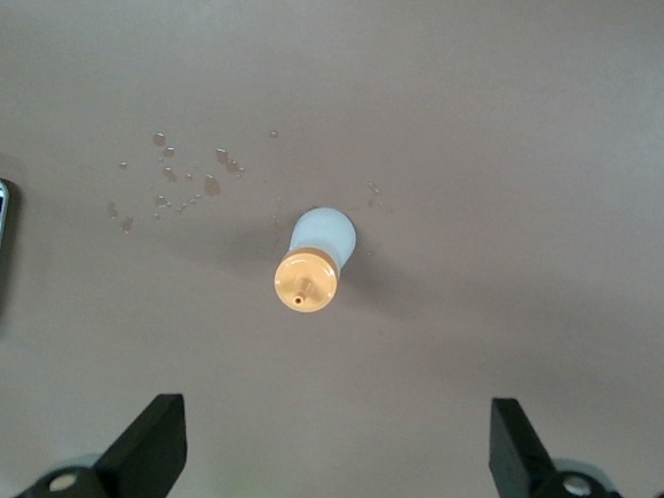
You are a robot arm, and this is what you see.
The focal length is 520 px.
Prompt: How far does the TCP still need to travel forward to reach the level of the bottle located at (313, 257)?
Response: about 27.5 centimeters

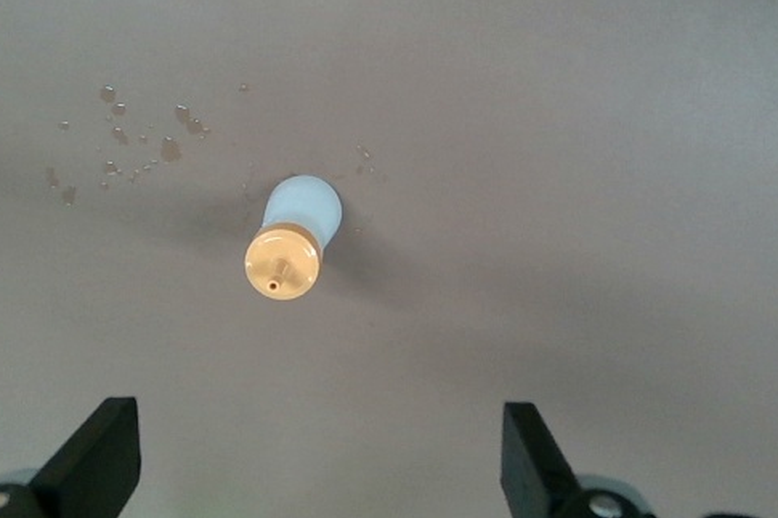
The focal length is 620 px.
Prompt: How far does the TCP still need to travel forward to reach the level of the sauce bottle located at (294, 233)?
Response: about 27.6 centimeters

